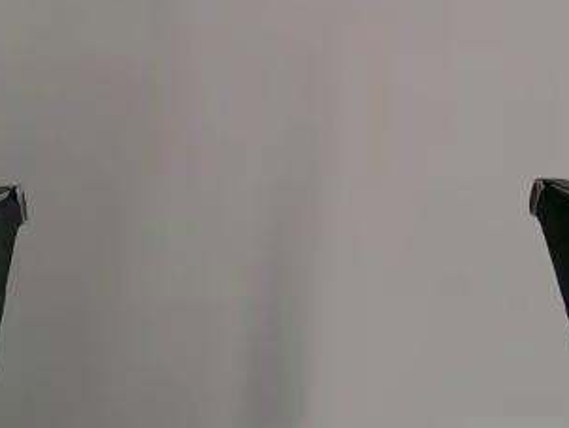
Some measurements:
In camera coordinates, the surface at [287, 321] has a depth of 0.20 m.
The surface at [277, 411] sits 0.20 m from the camera.
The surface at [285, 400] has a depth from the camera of 0.20 m.
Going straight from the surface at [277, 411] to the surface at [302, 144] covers 0.08 m.
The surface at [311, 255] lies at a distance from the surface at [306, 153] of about 0.03 m.
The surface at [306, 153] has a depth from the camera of 0.22 m.
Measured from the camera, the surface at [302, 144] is 0.22 m away.
